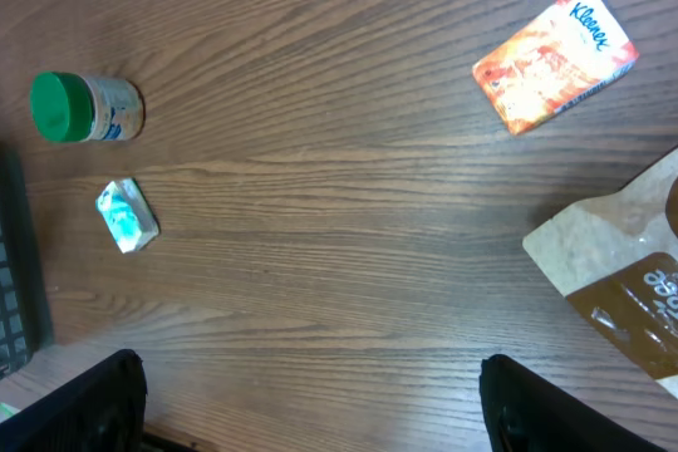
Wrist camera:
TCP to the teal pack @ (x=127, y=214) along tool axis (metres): 0.343
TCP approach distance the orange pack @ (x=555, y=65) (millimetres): 182
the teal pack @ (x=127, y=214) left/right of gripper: left
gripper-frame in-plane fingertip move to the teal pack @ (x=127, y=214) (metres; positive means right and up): [-0.220, -0.106]
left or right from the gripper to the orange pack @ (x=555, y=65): right
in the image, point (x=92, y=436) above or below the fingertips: below
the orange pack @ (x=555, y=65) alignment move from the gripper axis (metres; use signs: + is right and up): [+0.135, +0.057]
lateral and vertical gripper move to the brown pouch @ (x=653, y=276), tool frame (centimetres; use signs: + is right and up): [+17.6, -4.4]
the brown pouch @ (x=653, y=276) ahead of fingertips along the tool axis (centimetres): 11.4
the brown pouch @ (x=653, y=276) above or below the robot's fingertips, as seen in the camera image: above
